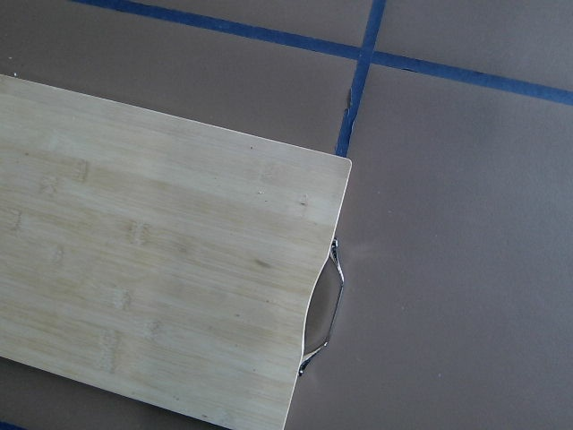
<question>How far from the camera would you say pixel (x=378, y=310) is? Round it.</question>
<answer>The camera is 35 centimetres from pixel (x=378, y=310).</answer>
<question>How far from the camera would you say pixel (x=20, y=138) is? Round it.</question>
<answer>The camera is 36 centimetres from pixel (x=20, y=138).</answer>
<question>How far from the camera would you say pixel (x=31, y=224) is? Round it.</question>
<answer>The camera is 36 centimetres from pixel (x=31, y=224).</answer>
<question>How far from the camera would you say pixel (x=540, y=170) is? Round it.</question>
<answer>The camera is 33 centimetres from pixel (x=540, y=170).</answer>
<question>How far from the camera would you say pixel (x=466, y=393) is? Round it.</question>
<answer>The camera is 34 centimetres from pixel (x=466, y=393).</answer>
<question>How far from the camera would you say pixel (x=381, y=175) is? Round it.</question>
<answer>The camera is 35 centimetres from pixel (x=381, y=175).</answer>
